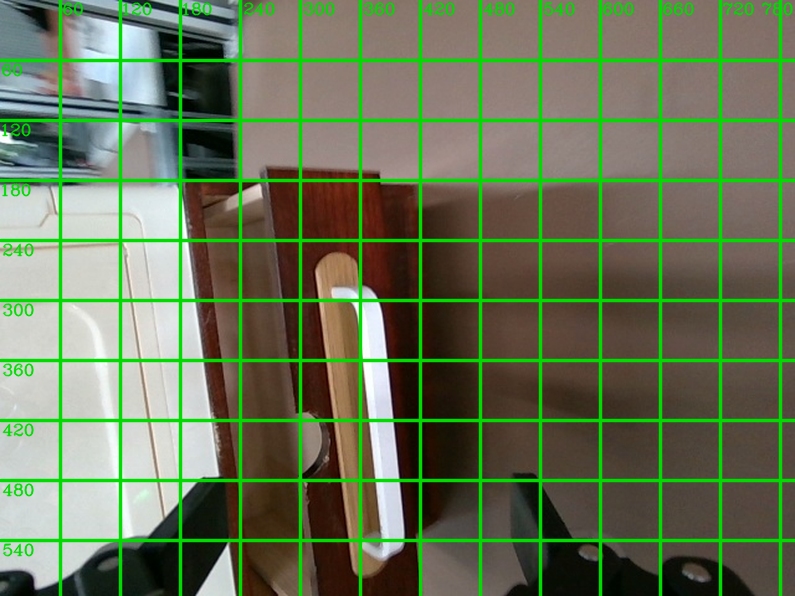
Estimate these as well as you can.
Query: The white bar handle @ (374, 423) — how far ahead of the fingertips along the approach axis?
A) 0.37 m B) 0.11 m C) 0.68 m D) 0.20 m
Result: B
